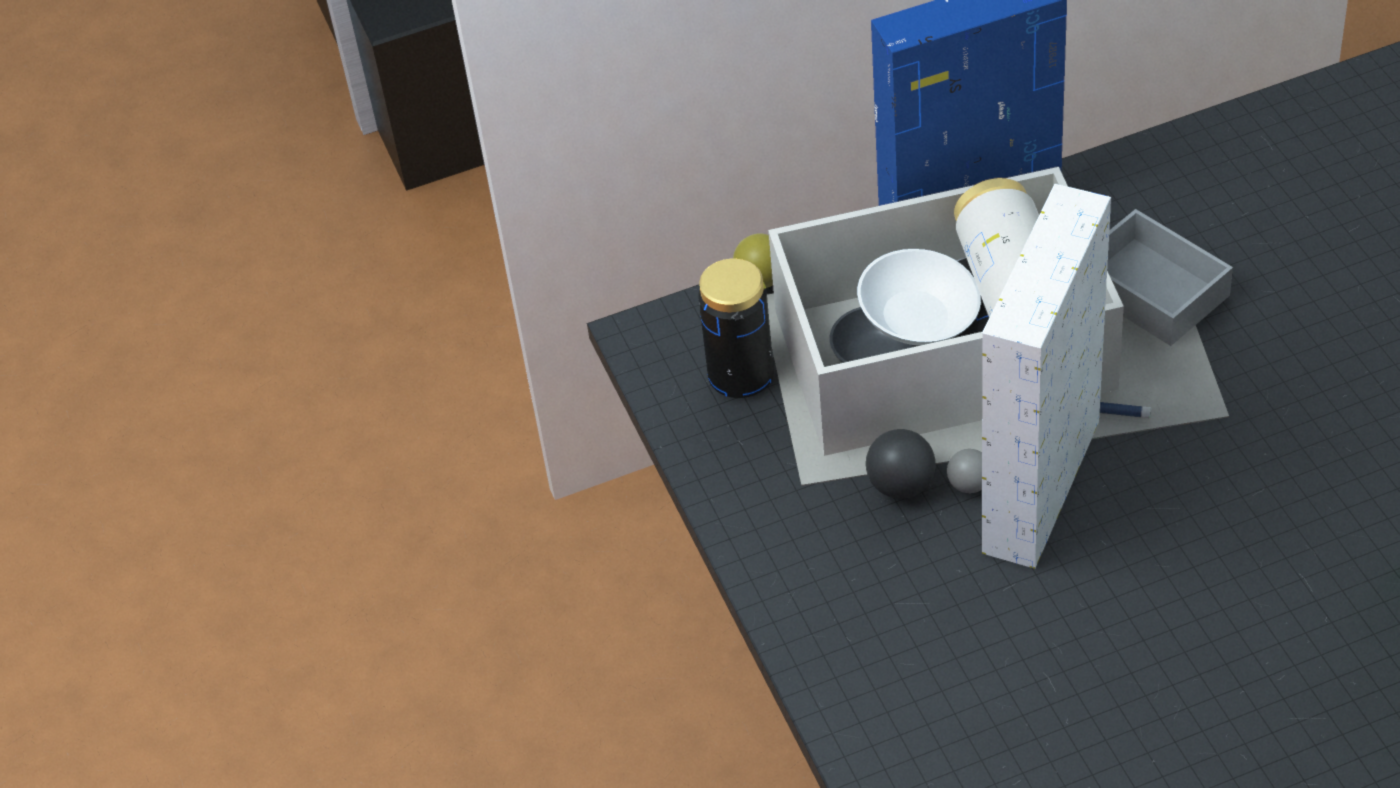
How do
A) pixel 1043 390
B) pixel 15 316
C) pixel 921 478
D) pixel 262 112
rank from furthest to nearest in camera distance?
pixel 262 112 > pixel 15 316 > pixel 921 478 > pixel 1043 390

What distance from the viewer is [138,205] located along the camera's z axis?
374.7cm

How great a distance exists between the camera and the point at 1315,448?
8.065ft

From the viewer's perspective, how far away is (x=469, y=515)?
3311 millimetres

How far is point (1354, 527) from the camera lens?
7.849 feet

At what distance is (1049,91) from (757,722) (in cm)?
90.6

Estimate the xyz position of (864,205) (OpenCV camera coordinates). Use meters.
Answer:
(0.202, -0.232, 3.148)

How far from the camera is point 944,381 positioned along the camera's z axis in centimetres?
245.8

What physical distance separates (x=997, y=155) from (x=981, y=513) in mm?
389

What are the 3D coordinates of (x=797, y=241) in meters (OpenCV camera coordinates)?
(0.097, -0.152, 2.551)

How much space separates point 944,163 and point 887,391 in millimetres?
270

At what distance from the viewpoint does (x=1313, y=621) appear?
2327mm

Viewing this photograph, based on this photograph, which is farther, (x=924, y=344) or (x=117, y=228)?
(x=117, y=228)

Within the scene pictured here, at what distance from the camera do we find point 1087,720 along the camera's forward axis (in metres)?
2.277

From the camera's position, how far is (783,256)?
2516 mm

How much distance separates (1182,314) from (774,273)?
1.336 feet

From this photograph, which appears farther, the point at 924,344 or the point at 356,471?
the point at 356,471
